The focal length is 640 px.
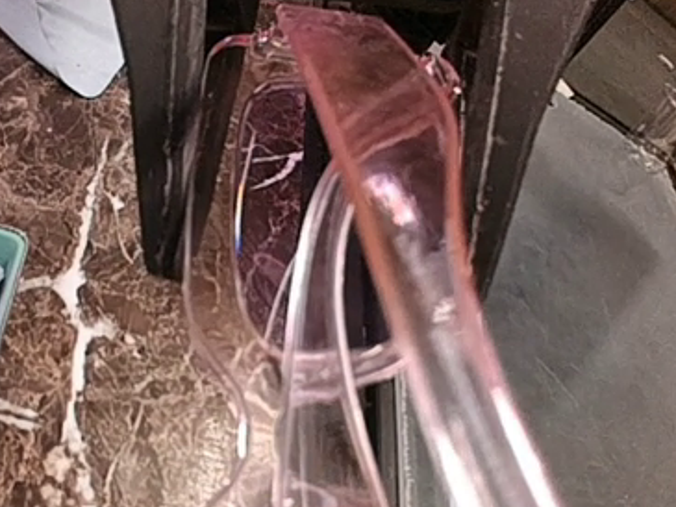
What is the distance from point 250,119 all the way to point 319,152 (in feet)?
0.044

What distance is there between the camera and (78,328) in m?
0.258

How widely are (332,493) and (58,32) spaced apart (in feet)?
1.224

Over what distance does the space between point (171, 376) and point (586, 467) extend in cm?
26.2

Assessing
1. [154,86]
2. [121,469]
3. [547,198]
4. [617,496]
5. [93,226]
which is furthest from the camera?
[547,198]

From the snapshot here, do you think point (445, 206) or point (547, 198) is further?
point (547, 198)

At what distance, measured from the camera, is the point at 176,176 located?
0.322 ft

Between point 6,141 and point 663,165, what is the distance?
77.6cm

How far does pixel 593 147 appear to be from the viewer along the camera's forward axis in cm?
68.7

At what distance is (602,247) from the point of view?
547 mm

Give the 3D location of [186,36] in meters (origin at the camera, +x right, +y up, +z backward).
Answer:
(-0.023, 0.034, -0.093)

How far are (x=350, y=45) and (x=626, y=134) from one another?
0.795 m

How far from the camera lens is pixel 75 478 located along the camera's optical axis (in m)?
0.219

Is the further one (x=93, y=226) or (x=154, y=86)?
(x=93, y=226)

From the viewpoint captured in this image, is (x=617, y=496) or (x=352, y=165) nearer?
(x=352, y=165)

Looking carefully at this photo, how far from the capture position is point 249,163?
105mm

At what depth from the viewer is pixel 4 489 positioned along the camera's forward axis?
0.202 m

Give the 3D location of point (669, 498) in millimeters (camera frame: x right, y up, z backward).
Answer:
(241, -169, -390)

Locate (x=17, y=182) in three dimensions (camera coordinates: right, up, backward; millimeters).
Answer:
(-157, 38, -286)

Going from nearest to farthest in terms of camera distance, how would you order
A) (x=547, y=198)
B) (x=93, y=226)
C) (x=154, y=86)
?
(x=154, y=86) < (x=93, y=226) < (x=547, y=198)

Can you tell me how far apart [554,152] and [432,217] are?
0.560 meters

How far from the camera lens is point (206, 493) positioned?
0.243 meters

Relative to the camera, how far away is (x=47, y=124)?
317mm
